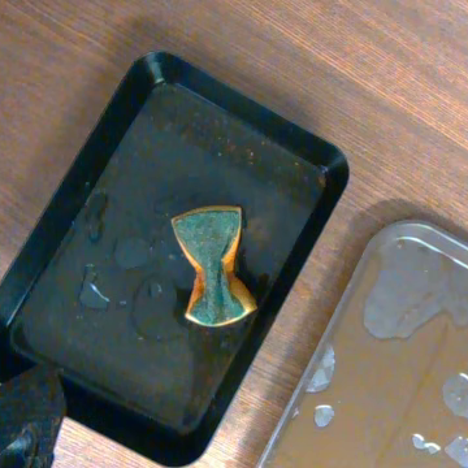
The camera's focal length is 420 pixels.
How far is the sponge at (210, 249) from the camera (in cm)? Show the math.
Actual size ≈ 9.1 cm
Opposite edges: (204, 208), (223, 325)
Apparent size = √((223 − 204)² + (325 − 208)²) = 119 px
Distance = focal length × actual size / apparent size = 420 × 9.1 / 119 = 32.1 cm
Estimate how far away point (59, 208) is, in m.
0.316
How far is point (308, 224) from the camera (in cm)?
36.3
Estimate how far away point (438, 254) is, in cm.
37.6
